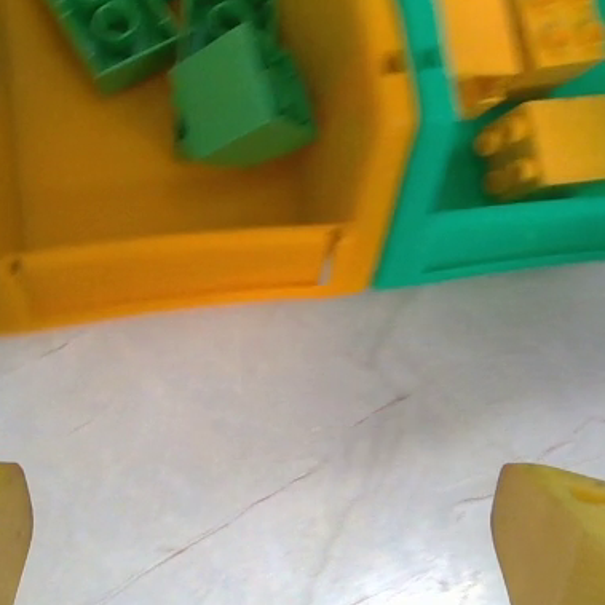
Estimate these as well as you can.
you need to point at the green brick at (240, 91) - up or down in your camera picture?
up
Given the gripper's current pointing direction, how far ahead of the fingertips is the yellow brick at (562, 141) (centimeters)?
15.5
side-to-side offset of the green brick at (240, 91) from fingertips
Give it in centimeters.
0.6 to the left
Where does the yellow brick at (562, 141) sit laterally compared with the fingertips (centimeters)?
11.1 to the right
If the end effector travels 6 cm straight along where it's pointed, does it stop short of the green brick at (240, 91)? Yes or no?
Yes.
